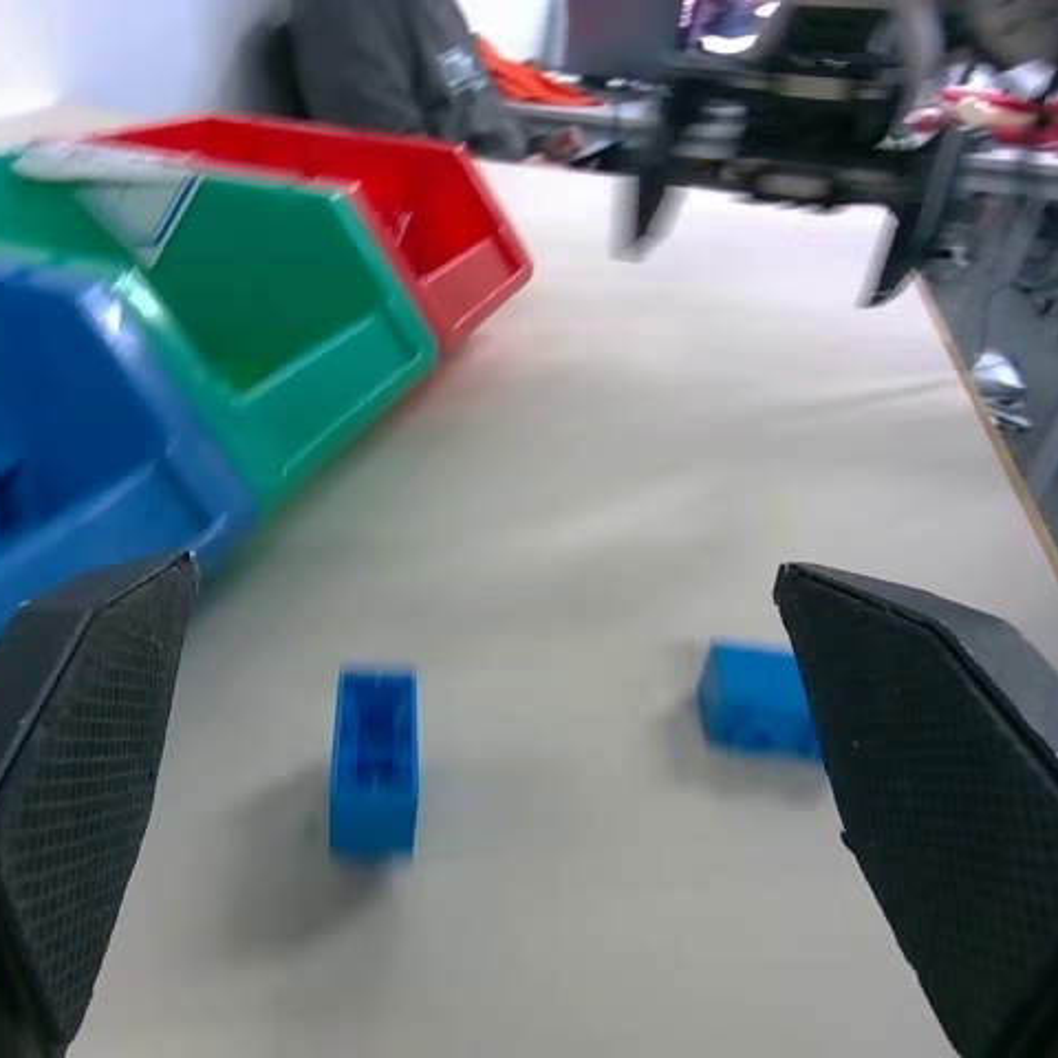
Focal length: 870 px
1. To grasp the nearer-bin block, what opening width is needed in centimeters? Digits only.
1.7
2. wondering how long the nearer-bin block is
Use centimeters. Digits only.
3.7
3. Depth of the nearer-bin block from the viewer in centimeters? Digits only.
16.5
